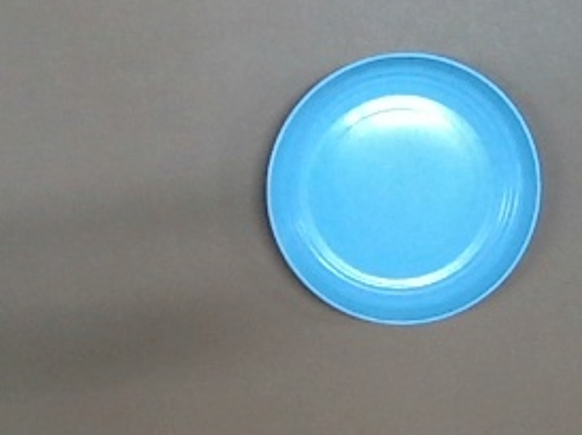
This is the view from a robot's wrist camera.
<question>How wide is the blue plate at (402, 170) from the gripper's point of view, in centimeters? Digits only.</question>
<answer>19.6</answer>
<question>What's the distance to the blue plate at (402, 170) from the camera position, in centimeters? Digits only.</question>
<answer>60.9</answer>
